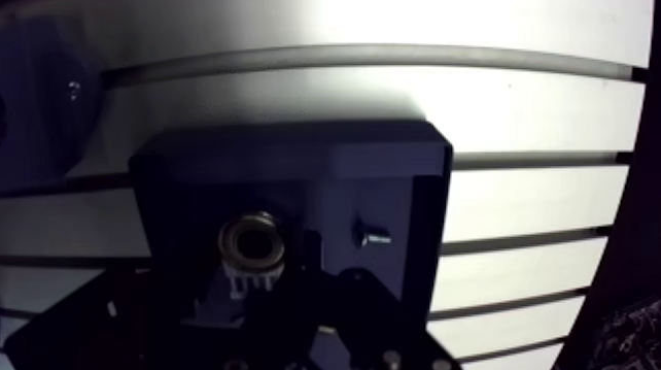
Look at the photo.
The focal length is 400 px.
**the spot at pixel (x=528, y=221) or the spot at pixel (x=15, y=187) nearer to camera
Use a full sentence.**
Of the spot at pixel (x=528, y=221) and the spot at pixel (x=15, y=187), the camera is closer to the spot at pixel (x=15, y=187).

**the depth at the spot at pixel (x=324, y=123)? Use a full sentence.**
The spot at pixel (x=324, y=123) appears at a camera distance of 16.5 centimetres.

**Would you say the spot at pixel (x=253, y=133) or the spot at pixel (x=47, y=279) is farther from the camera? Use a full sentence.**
Looking at the spot at pixel (x=253, y=133) and the spot at pixel (x=47, y=279), the one further back is the spot at pixel (x=47, y=279).

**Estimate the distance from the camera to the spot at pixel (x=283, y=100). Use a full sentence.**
The depth of the spot at pixel (x=283, y=100) is 16.4 centimetres.

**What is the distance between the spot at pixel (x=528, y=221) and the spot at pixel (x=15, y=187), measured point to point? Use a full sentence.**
The direct distance between the spot at pixel (x=528, y=221) and the spot at pixel (x=15, y=187) works out to 26.5 centimetres.

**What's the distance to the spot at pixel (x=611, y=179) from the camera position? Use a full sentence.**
Relative to the camera, the spot at pixel (x=611, y=179) sits at a depth of 18.9 centimetres.

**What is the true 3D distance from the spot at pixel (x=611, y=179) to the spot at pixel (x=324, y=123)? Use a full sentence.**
Taking depth into account, the spot at pixel (x=611, y=179) and the spot at pixel (x=324, y=123) are 17.1 centimetres apart.

